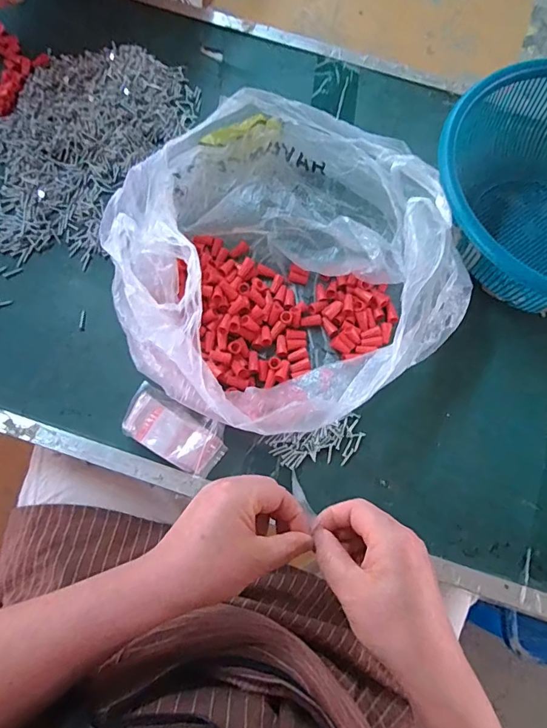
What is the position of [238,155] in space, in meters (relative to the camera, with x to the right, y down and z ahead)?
(-0.038, -0.228, 0.495)

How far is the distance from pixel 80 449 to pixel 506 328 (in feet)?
1.555

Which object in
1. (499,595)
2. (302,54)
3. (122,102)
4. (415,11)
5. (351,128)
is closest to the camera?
(499,595)

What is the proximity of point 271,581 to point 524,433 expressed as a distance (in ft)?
0.992

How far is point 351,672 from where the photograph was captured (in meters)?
0.431

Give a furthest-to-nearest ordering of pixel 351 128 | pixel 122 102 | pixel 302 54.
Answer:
1. pixel 302 54
2. pixel 122 102
3. pixel 351 128

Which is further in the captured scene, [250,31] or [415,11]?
[415,11]

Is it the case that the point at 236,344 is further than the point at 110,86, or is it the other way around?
the point at 110,86

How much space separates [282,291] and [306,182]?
0.140 meters

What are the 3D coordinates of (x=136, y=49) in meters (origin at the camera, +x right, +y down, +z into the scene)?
(-0.177, -0.407, 0.585)

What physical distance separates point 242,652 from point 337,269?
362 mm

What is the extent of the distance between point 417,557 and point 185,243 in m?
0.311

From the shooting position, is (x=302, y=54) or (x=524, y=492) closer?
(x=524, y=492)

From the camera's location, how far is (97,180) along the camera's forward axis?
537mm

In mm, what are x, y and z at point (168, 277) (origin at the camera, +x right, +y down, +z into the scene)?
(-101, -84, 434)

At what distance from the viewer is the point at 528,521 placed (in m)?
0.446

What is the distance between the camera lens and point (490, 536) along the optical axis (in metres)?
0.444

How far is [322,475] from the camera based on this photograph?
1.491ft

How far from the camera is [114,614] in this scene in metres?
0.278

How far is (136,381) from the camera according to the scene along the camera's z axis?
0.453 m

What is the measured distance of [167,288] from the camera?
1.435 feet

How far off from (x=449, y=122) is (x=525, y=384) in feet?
0.938

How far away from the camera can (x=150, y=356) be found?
407 millimetres
